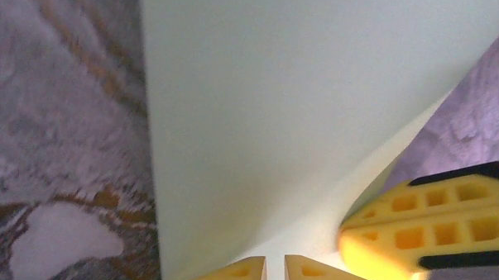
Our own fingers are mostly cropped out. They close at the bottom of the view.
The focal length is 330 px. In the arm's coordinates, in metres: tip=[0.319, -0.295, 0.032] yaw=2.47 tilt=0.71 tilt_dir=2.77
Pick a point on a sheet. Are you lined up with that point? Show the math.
Sheet: pixel (273, 101)
Where the gripper would land if lowered straight down: (243, 250)
Gap right in the image ~ 0.012 m
Gap up in the image ~ 0.048 m
Image right, in the arm's axes = (cos(yaw), sin(yaw)) = (cos(2.47), sin(2.47)) = (-0.783, 0.622)
Image up, in the arm's axes = (-sin(yaw), cos(yaw)) = (-0.622, -0.783)
Move = gap right * image right + gap up * image up = 0.012 * (-0.783, 0.622) + 0.048 * (-0.622, -0.783) = (-0.039, -0.030) m
Target = tip + move = (0.319, -0.295) + (-0.039, -0.030) = (0.280, -0.325) m
Distance to move = sqrt((-0.039)**2 + (-0.030)**2) = 0.049 m
Lined up (within 0.02 m)? 0.049 >= 0.02, so no
